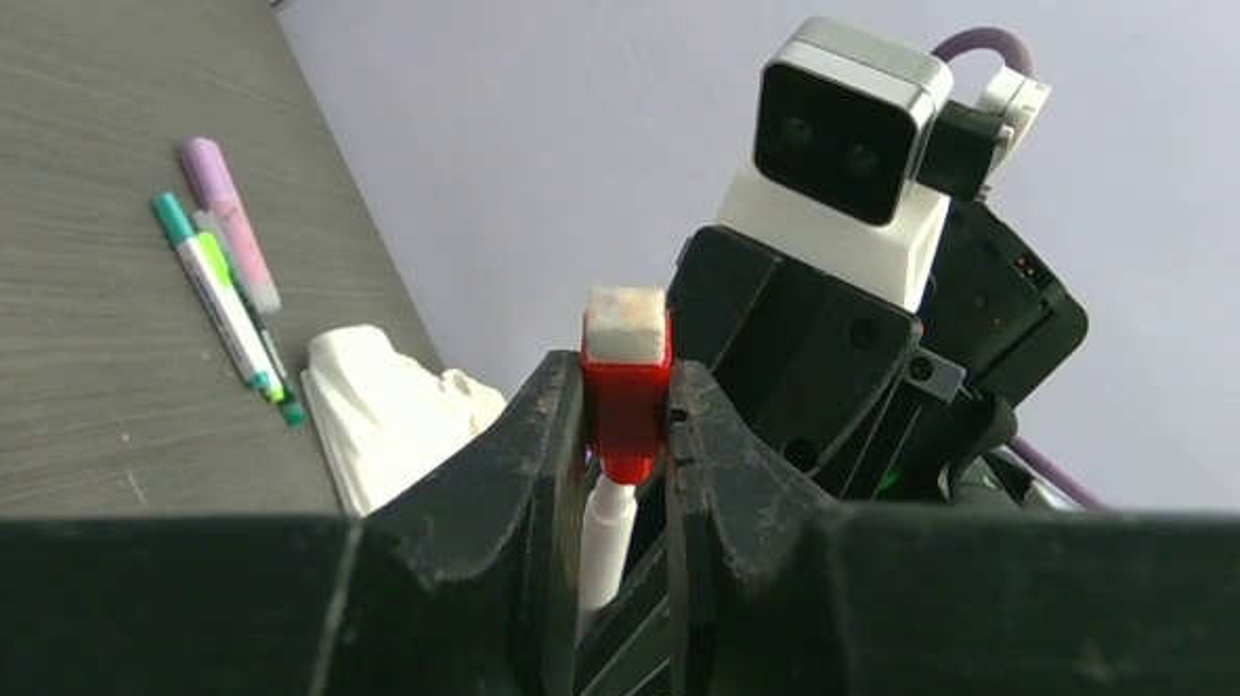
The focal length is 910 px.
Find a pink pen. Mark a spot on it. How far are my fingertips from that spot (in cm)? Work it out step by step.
Where the fingertips would meet: at (620, 382), depth ~ 14.9 cm
Pink pen: at (206, 168), depth ~ 55.3 cm
Forward = object depth - fingertip depth = 55.3 - 14.9 = 40.4 cm
Right of the fingertips ~ -26.0 cm
Down from the fingertips ~ -8.2 cm
Distance = sqrt(forward**2 + right**2 + down**2) = sqrt(40.4**2 + (-26.0)**2 + (-8.2)**2) = 48.7 cm
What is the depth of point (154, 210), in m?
0.509
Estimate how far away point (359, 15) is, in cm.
84.1
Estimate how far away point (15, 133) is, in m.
0.439
